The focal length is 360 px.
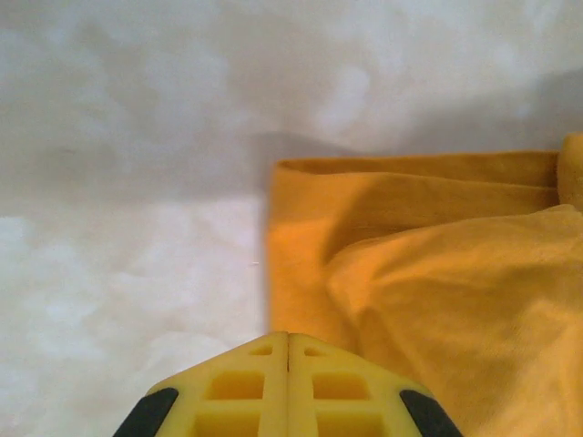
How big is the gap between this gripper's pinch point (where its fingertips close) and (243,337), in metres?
0.057

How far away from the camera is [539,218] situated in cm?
10.6

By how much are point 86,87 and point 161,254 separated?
0.210 ft

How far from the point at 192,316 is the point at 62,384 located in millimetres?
60

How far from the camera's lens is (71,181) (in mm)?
128

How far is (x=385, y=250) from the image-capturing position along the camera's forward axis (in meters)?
0.125

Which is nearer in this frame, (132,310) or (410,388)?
(410,388)

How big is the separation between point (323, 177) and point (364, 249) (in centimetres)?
3.0

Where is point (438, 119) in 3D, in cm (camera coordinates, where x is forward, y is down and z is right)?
(13.6, -3.9, 5.8)

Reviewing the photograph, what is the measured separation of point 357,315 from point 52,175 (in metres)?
0.121

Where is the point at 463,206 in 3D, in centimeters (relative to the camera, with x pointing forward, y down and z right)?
(13.7, -0.6, 6.8)

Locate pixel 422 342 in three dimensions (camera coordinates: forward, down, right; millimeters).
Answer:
(113, 38, 43)

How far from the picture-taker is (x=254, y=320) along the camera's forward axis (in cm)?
14.5

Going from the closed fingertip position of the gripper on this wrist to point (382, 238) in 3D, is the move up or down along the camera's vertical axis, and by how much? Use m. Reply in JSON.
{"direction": "up", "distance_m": 0.028}

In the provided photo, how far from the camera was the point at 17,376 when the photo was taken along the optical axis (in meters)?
0.141

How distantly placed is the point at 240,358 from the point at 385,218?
8.2 cm

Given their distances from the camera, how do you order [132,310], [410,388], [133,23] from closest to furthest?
[410,388] → [133,23] → [132,310]

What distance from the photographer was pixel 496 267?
4.19 inches

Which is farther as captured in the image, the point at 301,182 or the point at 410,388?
the point at 301,182

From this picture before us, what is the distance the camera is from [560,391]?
0.341 feet

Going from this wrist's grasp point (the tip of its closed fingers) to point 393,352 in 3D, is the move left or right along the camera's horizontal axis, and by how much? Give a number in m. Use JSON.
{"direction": "right", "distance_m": 0.035}

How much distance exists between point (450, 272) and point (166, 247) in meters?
0.100

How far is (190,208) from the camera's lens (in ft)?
0.439

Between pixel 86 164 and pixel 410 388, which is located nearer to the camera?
pixel 410 388

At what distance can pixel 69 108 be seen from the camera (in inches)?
4.84

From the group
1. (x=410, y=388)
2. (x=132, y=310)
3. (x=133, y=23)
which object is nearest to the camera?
(x=410, y=388)

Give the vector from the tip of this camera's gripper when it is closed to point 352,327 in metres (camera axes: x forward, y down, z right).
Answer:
(0.042, 0.006, 0.025)
